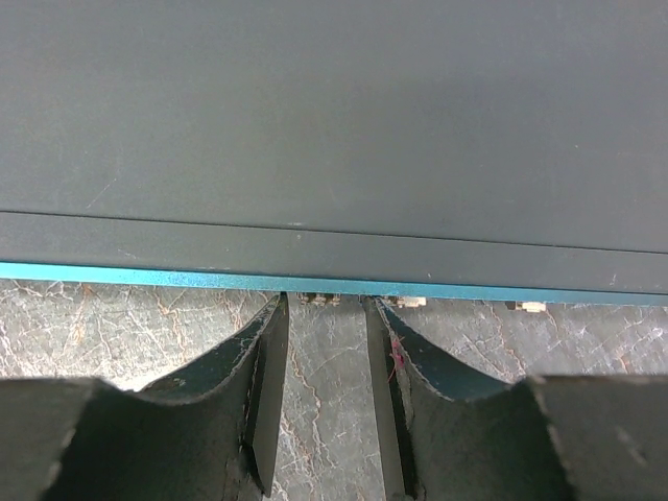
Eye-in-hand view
1. Can you tell how far the spot at pixel (192, 16) is from the camera in mm? Roughly is fine. Leave out the unit.
136
2. The spot at pixel (562, 17): how much farther than the spot at pixel (204, 100) in mm? Roughly is fine. Leave out the unit.
23
3. please estimate depth for the spot at pixel (581, 112)
I need it in mm. Roughly is fine. Leave out the unit.
155
4. Depth estimate for the spot at pixel (519, 89), please. I need it in mm. Roughly is fine. Leave out the unit.
152
5. From this vantage point, how far off is the spot at pixel (447, 161) in mm? Roughly is fine. Leave out the unit.
145
6. Give the depth of the spot at pixel (581, 50) relative to the camera. I need it in mm. Roughly is fine. Leave out the unit.
157
